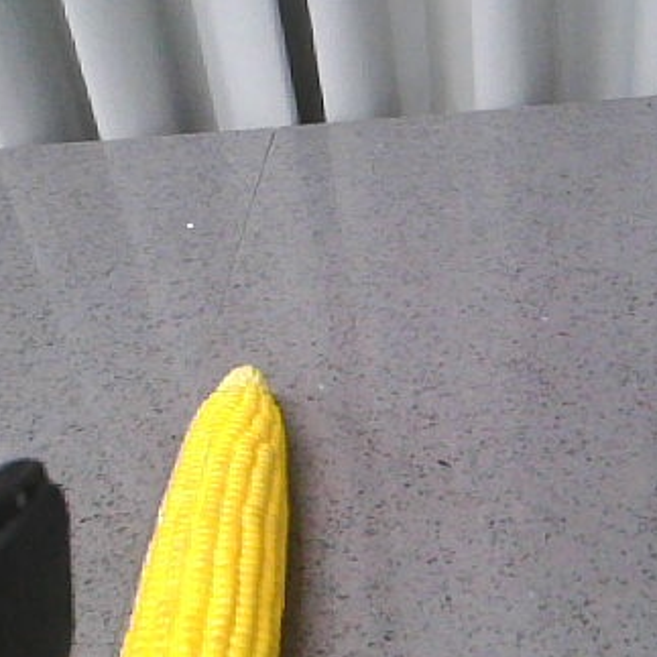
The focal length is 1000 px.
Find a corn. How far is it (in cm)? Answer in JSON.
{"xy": [200, 649], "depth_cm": 31.7}
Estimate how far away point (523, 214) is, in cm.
60.4
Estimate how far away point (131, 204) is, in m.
0.674
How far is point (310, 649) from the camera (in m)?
0.365
